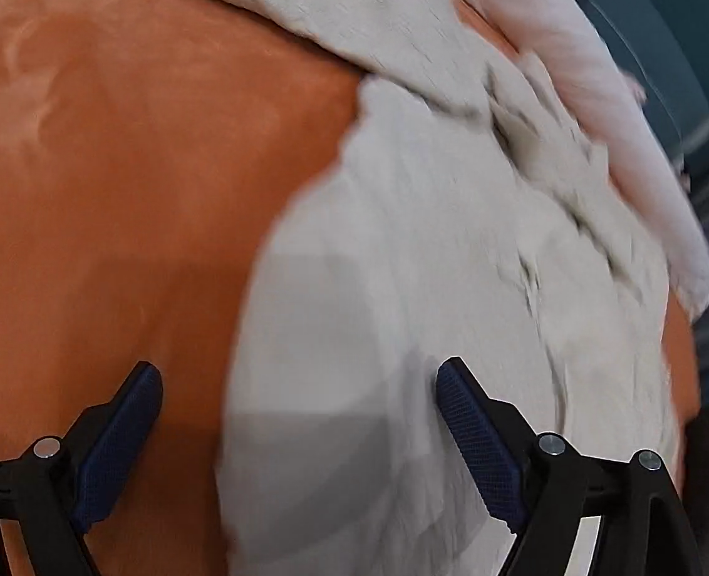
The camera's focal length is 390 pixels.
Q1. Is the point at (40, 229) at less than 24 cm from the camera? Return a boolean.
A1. True

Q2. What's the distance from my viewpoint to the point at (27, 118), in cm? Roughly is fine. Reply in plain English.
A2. The estimated depth of the point at (27, 118) from the camera is 11 cm.

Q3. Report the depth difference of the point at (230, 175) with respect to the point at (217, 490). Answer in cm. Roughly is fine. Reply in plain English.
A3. The extra depth of the point at (230, 175) over the point at (217, 490) is 5 cm.

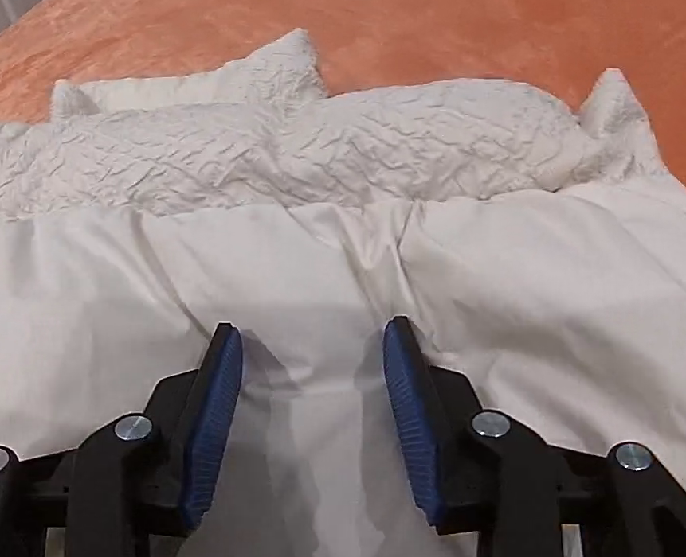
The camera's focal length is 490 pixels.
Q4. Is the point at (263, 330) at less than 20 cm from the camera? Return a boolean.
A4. True

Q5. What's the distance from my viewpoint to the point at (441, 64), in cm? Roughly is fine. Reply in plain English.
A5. The estimated depth of the point at (441, 64) from the camera is 34 cm.

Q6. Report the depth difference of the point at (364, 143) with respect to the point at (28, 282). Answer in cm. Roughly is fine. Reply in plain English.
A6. The extra depth of the point at (364, 143) over the point at (28, 282) is 3 cm.

